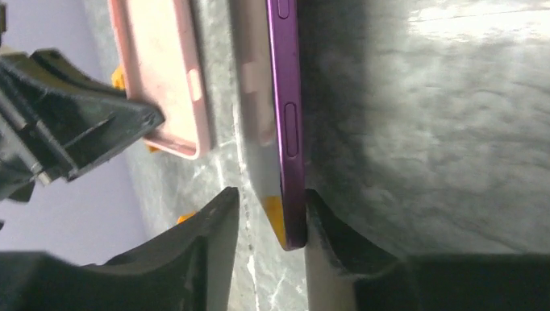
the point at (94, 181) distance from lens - 27.7 in.
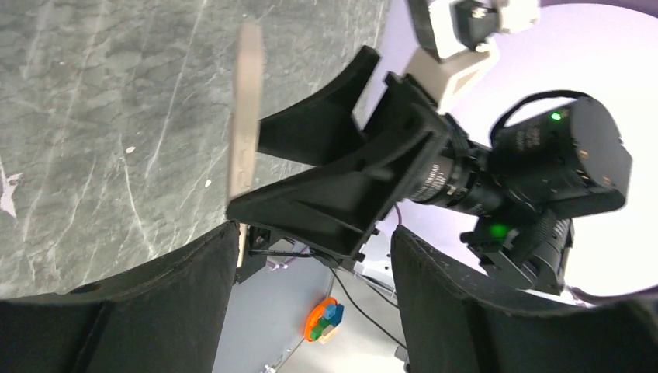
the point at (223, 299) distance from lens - 5.1 in.
